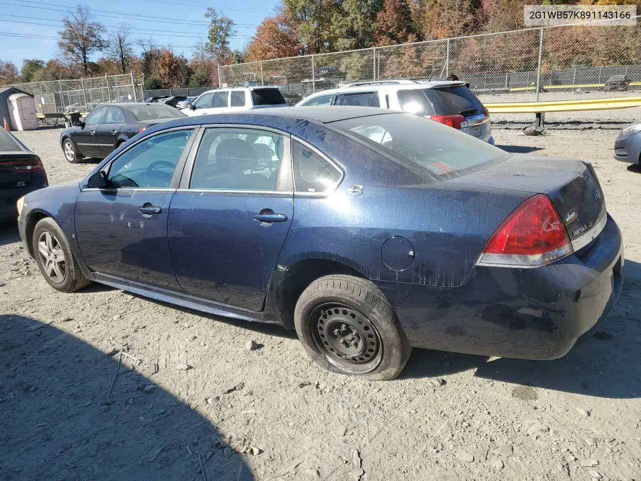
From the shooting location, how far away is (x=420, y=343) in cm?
265

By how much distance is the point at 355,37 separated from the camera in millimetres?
48094

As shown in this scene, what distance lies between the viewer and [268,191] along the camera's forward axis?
3094 mm

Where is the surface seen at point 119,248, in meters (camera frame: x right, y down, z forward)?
(-1.58, 0.07, 3.87)

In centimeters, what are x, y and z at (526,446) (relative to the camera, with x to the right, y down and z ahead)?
(99, 99, 236)

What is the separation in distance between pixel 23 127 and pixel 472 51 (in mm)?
25423

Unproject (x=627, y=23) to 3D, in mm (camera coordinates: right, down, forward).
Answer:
(9777, -6892, 15625)

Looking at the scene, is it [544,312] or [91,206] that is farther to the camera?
[91,206]

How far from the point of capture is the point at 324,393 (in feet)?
9.52

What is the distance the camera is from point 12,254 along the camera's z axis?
601 cm

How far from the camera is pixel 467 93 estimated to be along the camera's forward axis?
28.4 ft

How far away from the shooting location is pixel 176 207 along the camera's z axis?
3453mm

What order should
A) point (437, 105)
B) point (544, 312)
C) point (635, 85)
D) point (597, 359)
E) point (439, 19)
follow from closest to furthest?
1. point (544, 312)
2. point (597, 359)
3. point (437, 105)
4. point (635, 85)
5. point (439, 19)

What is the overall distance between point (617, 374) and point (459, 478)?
1.31 m

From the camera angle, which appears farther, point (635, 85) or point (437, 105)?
point (635, 85)

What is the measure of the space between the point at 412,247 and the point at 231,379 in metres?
1.46

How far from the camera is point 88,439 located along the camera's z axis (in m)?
2.62

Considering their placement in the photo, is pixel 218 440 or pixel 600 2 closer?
pixel 218 440

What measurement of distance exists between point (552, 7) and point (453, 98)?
35.2 m

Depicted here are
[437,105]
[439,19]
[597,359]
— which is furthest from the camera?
[439,19]

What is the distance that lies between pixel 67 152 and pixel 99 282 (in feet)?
35.3

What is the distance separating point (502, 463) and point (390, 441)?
530mm

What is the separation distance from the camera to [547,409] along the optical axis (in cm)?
261
